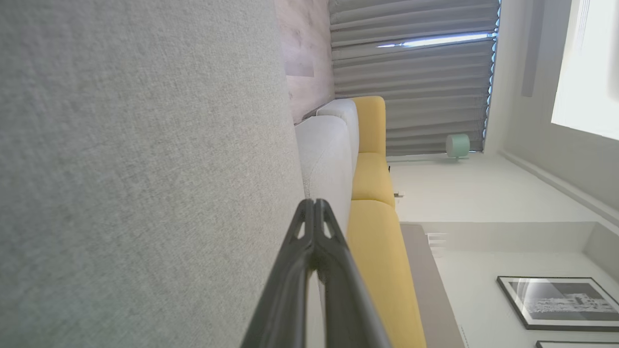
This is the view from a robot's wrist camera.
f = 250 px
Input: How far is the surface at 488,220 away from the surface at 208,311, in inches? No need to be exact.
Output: ~87 inches
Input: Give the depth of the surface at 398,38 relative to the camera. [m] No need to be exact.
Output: ~3.15 metres
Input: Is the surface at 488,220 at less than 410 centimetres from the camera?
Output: Yes
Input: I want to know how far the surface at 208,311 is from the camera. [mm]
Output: ~168 millimetres
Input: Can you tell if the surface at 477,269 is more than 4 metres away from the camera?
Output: No
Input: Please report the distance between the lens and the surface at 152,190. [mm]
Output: ~133 millimetres
